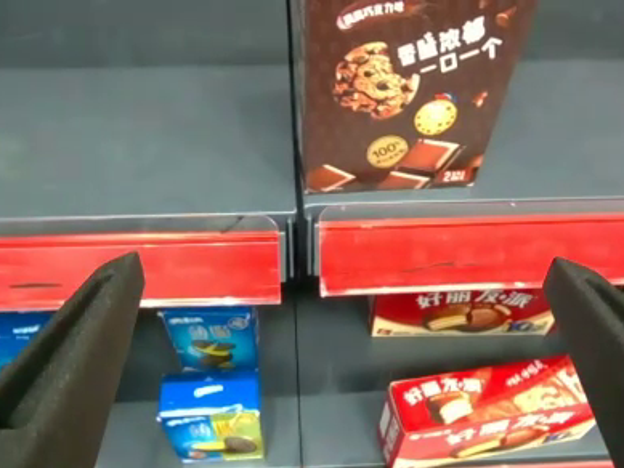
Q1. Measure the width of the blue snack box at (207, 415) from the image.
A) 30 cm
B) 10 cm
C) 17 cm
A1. B) 10 cm

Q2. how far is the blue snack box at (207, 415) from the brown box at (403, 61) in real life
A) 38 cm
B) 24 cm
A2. A) 38 cm

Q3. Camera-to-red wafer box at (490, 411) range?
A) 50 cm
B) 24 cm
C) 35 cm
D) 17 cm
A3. A) 50 cm

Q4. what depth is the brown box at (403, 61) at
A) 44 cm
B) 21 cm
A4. B) 21 cm

